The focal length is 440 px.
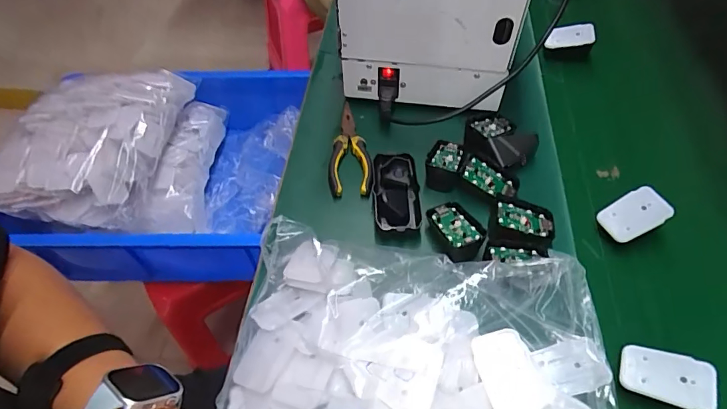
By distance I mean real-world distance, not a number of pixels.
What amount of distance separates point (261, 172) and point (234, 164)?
170 millimetres

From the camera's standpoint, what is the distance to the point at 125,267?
70.7 centimetres

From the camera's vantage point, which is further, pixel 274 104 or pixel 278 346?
pixel 274 104

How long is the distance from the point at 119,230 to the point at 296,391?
0.423 meters

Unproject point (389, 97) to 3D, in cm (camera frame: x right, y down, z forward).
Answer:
(3.5, -14.7, 59.8)

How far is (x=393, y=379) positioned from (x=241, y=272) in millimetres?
416

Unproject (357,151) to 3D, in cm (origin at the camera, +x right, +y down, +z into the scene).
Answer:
(-0.8, -6.7, 55.4)

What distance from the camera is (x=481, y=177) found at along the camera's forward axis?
50.8cm

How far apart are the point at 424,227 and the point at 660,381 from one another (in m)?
0.255

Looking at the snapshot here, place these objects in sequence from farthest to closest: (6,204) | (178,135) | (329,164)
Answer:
1. (178,135)
2. (6,204)
3. (329,164)

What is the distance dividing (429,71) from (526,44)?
4.59 inches

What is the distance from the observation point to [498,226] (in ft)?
1.521

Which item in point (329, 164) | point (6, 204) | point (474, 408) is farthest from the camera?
point (6, 204)

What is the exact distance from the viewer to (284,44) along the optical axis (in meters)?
1.541

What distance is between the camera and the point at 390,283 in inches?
18.09

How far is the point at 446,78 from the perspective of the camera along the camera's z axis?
0.558 meters

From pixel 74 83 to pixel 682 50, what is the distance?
74.20 inches

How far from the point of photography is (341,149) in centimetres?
55.8

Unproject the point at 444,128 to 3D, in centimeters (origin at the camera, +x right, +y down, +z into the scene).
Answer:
(10.5, -9.8, 56.6)

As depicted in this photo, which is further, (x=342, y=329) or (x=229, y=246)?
(x=229, y=246)

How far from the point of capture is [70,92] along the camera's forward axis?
28.59 inches

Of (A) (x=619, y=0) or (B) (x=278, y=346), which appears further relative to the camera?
(A) (x=619, y=0)

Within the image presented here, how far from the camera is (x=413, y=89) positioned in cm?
58.7
